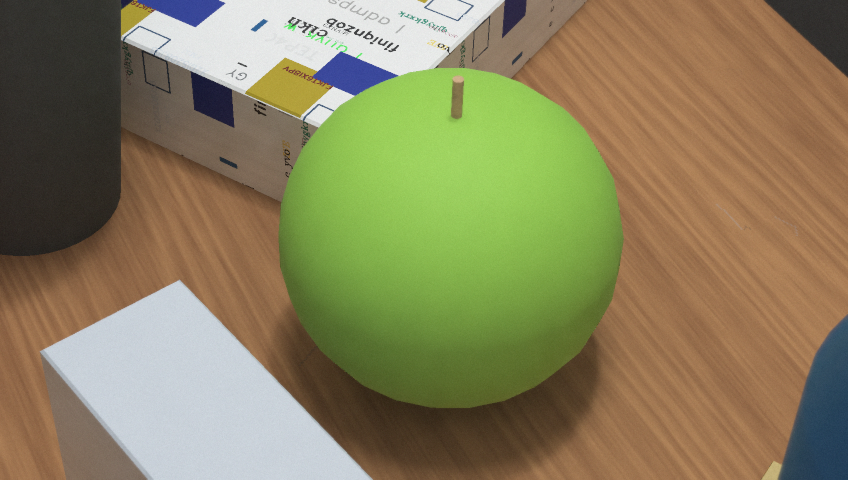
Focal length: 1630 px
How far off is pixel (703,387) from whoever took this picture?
Around 40.4cm
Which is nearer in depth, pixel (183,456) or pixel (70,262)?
Pixel (183,456)
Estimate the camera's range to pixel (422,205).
Around 34.8cm
